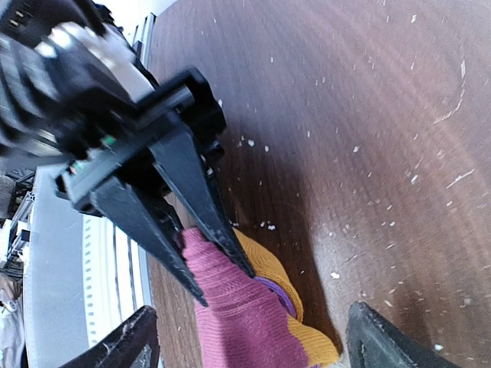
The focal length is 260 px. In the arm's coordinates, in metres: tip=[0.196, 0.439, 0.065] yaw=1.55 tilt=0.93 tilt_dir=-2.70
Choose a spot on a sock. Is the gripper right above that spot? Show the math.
Sock: pixel (246, 329)
Going straight down, the gripper lands at: (278, 316)
Offset right in the image ≈ -0.011 m
Offset up in the image ≈ -0.005 m
Image right, in the arm's axes = (cos(yaw), sin(yaw)) = (cos(1.55), sin(1.55)) = (0.021, 1.000)
Image up, in the arm's axes = (-sin(yaw), cos(yaw)) = (-1.000, 0.021)
Move = offset right · image right + offset up · image up = -0.011 · (0.021, 1.000) + (-0.005) · (-1.000, 0.021) = (0.005, -0.011) m
Goal = tip + move = (0.196, 0.439) + (0.005, -0.011) = (0.201, 0.428) m
Length of the move = √(0.005² + (-0.011)²) = 0.012 m
Lined up (within 0.02 m)? 0.012 < 0.02, so yes
